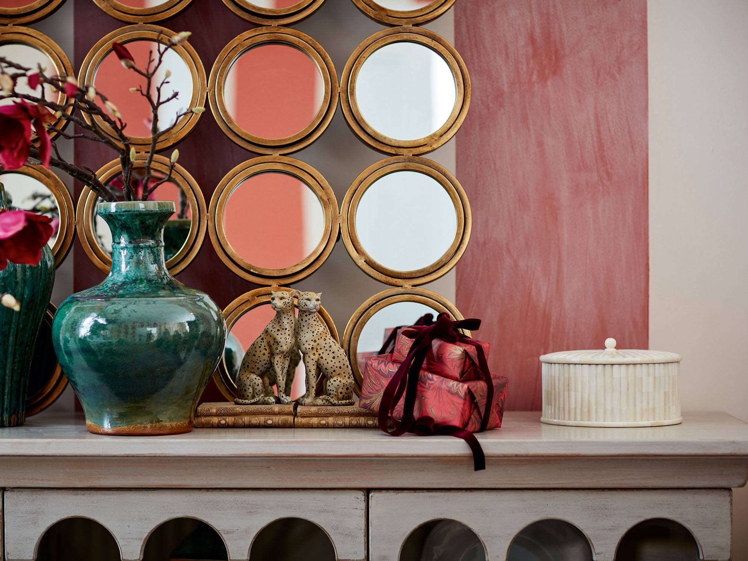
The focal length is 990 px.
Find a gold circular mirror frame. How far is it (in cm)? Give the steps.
Pixel: (372, 179)
Opposite edges: (341, 207), (470, 236)
Size in the image = √((470 − 341)² + (236 − 207)²) = 132 px
Actual size ≈ 21.4 cm
Distance from the camera = focal length × actual size ÷ size in the image = 990 × 21.4 ÷ 132 = 160.5 cm
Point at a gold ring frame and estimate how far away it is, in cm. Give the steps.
Pixel: (382, 138)
Opposite edges: (350, 126), (460, 56)
Size in the image = √((460 − 350)² + (126 − 56)²) = 130 px
Actual size ≈ 21.3 cm
Distance from the camera = focal length × actual size ÷ size in the image = 990 × 21.3 ÷ 130 = 162.2 cm
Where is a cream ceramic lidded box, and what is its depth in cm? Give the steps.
Pixel: (611, 388)
Opposite edges: (543, 388), (678, 388)
Size in the image = 678 − 543 = 135 px
Actual size ≈ 19.5 cm
Distance from the camera = focal length × actual size ÷ size in the image = 990 × 19.5 ÷ 135 = 143.0 cm
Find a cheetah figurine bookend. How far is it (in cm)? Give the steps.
Pixel: (321, 357)
Opposite edges: (303, 292), (336, 406)
Size in the image = √((336 − 303)² + (406 − 292)²) = 119 px
Actual size ≈ 17.8 cm
Distance from the camera = focal length × actual size ÷ size in the image = 990 × 17.8 ÷ 119 = 148.1 cm
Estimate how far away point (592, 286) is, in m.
1.625
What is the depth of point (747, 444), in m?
1.309
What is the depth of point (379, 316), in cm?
160.4
